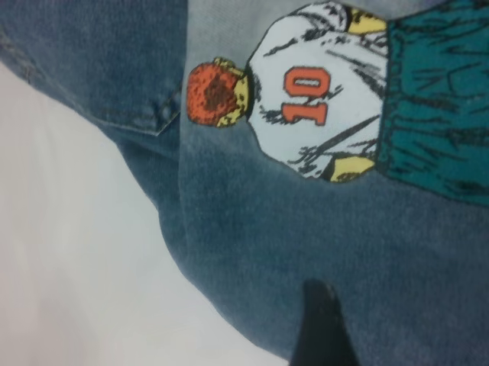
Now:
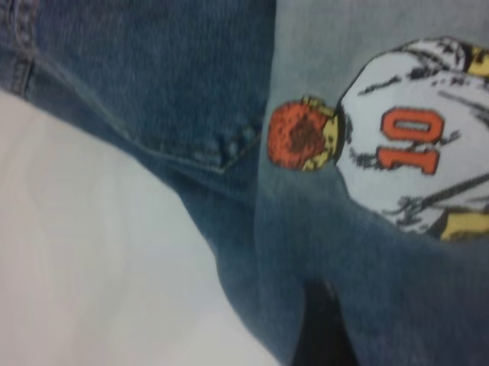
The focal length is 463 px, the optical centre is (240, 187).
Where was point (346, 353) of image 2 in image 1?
on the gripper
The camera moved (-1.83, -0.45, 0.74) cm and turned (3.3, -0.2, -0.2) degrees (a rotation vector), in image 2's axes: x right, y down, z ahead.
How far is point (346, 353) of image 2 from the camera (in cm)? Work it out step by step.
In image 1: it moves with the camera, so can't triangulate
Depth ~ 8.8 cm
